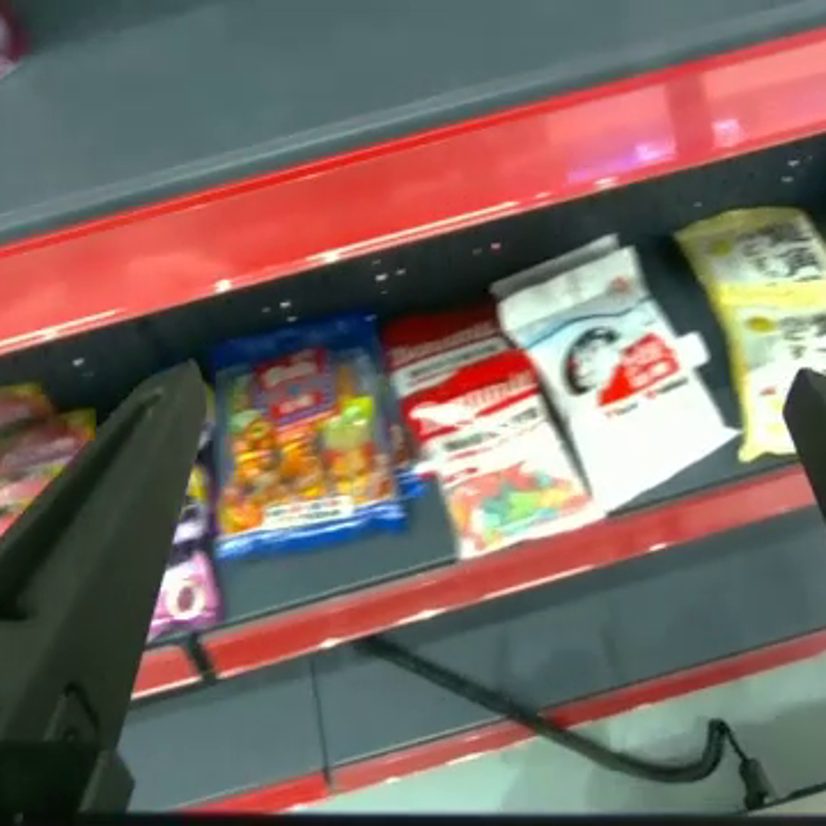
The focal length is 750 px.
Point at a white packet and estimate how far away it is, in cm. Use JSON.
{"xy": [586, 320], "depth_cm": 69.2}
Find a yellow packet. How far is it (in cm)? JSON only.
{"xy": [799, 324], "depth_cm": 69.6}
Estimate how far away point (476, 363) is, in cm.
69.4
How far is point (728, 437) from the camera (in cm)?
65.6
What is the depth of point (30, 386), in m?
0.748
